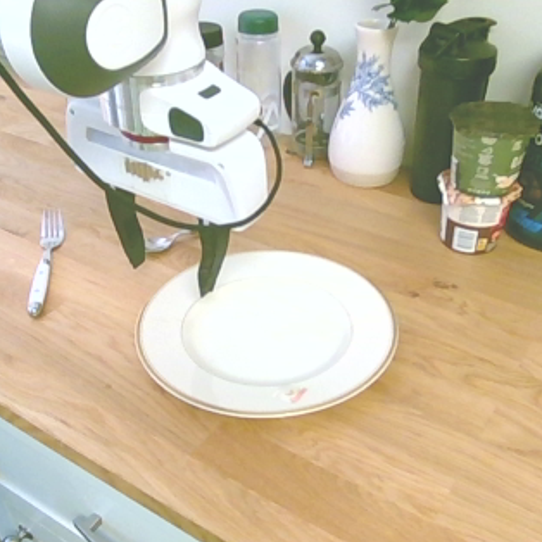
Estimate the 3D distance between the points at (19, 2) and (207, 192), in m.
0.205
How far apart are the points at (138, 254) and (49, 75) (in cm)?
27.5
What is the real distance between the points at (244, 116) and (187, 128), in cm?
4.5
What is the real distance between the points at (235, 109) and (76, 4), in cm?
15.0
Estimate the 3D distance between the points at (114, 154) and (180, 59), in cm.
12.4
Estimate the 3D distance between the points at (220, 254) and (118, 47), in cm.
23.5
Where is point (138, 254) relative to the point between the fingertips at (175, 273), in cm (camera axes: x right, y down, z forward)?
-3.7, -1.9, 0.6
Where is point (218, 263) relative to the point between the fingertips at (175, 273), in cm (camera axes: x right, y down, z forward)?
4.6, -0.7, -4.0
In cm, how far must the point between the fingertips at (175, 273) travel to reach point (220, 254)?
6.8
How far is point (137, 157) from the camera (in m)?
0.583
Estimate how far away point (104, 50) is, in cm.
41.9
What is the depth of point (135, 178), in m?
0.599
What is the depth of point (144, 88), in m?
0.508
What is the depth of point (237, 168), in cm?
52.6
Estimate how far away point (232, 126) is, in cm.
51.3
